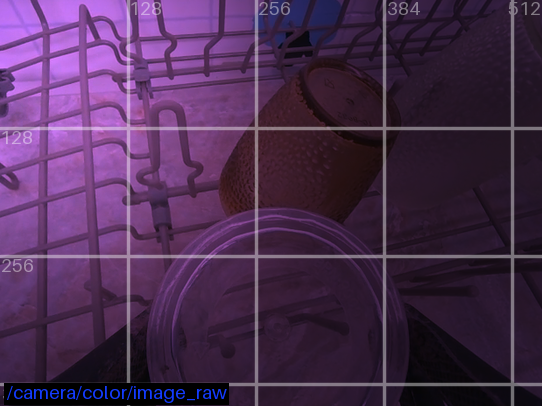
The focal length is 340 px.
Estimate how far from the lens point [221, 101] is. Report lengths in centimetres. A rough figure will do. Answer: Approximately 30 centimeters.
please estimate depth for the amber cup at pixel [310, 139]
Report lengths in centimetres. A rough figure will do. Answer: Approximately 13 centimeters.
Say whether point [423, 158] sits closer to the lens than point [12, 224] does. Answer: Yes.
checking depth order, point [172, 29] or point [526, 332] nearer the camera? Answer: Point [526, 332].
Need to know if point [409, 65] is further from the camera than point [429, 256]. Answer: Yes.
